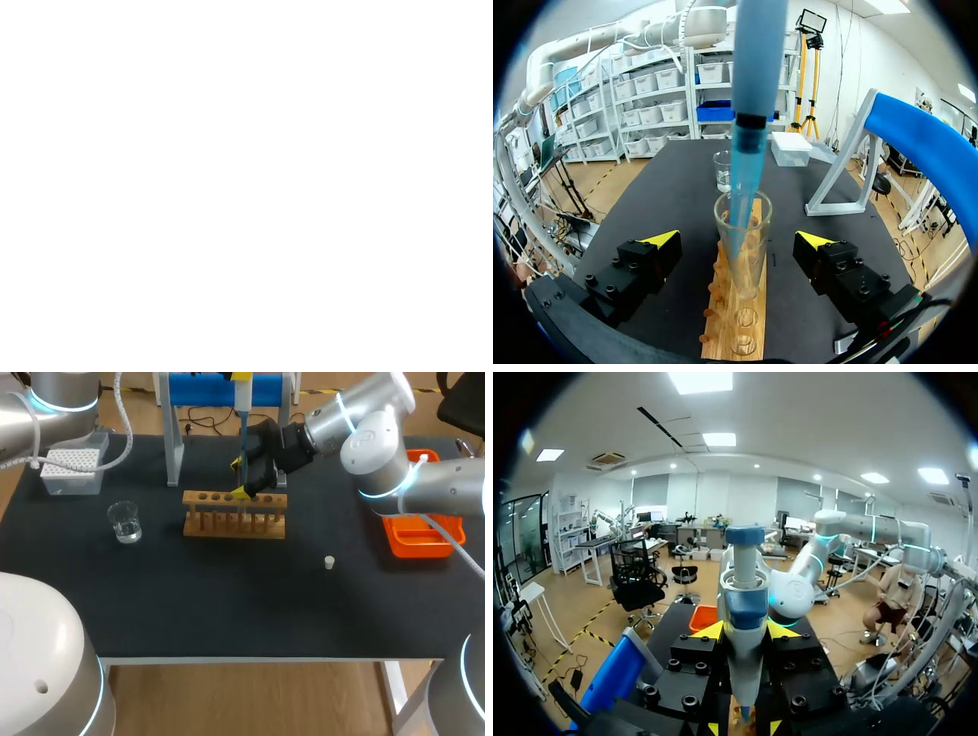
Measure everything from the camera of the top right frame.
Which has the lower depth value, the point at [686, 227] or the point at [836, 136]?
The point at [686, 227].
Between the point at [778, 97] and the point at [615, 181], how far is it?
8.2ft.
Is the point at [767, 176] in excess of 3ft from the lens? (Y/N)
N.
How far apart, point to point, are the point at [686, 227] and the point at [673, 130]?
6.9ft.
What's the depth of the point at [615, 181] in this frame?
5.5ft.
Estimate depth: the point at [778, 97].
6.5ft.
